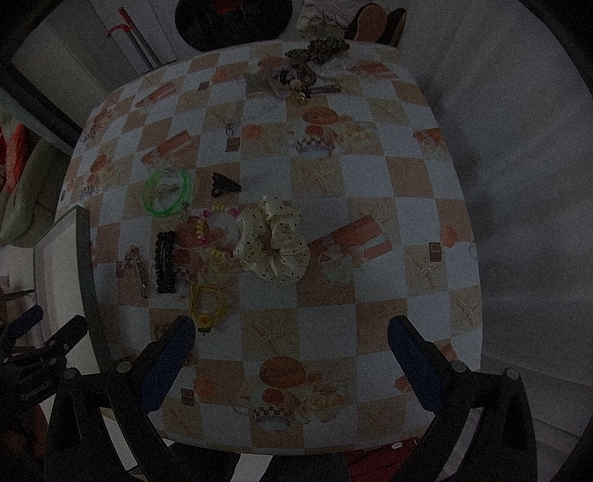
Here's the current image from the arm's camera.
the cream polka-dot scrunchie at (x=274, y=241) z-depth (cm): 23.1
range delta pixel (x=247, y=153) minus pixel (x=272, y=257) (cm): 4.6
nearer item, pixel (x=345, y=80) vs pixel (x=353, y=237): pixel (x=353, y=237)
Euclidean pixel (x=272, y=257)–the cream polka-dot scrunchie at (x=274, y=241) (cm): 2.1
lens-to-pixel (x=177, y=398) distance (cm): 23.6
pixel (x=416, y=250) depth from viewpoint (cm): 25.9
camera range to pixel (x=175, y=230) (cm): 27.6
